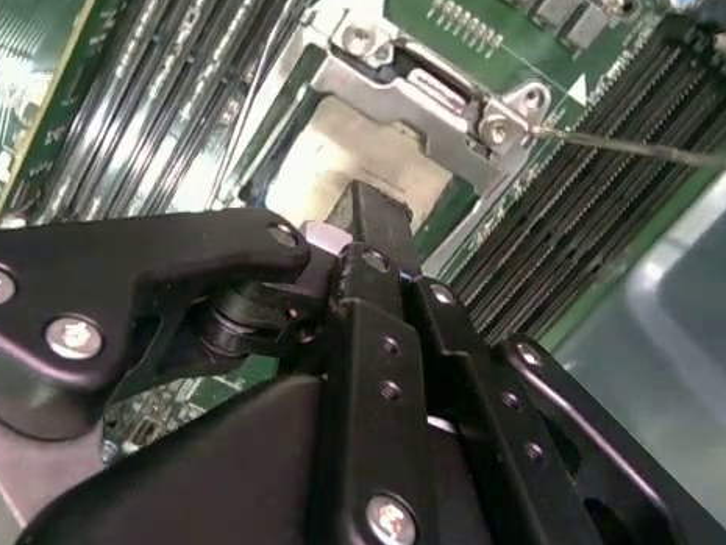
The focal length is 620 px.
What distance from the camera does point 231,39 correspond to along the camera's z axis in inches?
6.31

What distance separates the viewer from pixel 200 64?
16.2 cm

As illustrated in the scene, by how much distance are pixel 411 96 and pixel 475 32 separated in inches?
1.06

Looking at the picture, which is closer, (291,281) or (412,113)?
(291,281)

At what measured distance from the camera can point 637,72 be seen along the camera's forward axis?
174 mm

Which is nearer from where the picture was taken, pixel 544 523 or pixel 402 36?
pixel 544 523

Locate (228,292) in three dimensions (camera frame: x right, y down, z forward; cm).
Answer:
(-2.4, 0.4, 10.8)

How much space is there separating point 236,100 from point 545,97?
0.087 meters

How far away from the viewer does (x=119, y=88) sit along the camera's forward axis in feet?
0.533

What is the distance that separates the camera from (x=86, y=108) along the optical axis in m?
0.164

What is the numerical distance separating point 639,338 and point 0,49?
0.200 meters

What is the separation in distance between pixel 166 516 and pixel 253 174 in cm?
12.7

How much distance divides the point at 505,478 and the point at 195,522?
0.041m

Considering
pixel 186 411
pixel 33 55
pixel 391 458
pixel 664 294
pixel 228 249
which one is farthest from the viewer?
pixel 186 411

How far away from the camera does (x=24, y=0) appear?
152 millimetres

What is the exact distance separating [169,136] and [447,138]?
7.7 centimetres

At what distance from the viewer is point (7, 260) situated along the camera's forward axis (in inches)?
2.92

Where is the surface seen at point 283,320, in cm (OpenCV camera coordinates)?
(-1.5, 0.9, 11.7)

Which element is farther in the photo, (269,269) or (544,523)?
(269,269)

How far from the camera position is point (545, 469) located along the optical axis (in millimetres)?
87

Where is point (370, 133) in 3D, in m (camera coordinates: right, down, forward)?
(0.002, -0.038, 0.169)

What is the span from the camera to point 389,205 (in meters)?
0.169

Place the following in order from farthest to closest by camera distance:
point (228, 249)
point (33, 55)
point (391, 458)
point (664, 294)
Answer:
point (664, 294) > point (33, 55) > point (228, 249) > point (391, 458)
